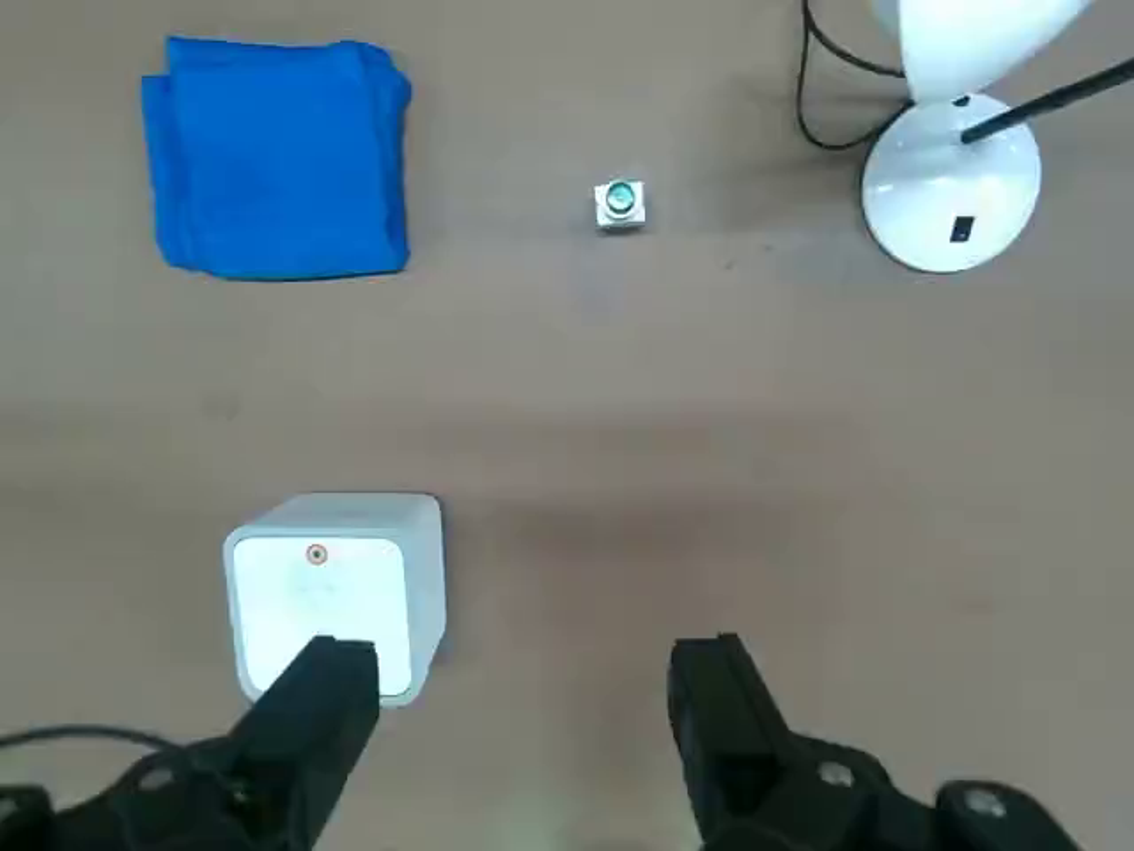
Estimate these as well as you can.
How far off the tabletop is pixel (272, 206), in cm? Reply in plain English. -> It's 3.1 cm up.
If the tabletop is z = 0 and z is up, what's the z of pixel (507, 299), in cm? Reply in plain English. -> It's 0.0 cm up.
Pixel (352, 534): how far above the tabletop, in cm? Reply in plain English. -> It's 11.9 cm up.
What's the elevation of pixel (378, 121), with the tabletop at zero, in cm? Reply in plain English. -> It's 2.5 cm up.
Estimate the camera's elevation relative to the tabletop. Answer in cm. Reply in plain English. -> It's 60.0 cm up.
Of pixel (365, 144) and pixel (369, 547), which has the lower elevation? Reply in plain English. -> Pixel (365, 144) is lower.
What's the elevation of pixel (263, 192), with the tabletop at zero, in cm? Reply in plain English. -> It's 3.2 cm up.
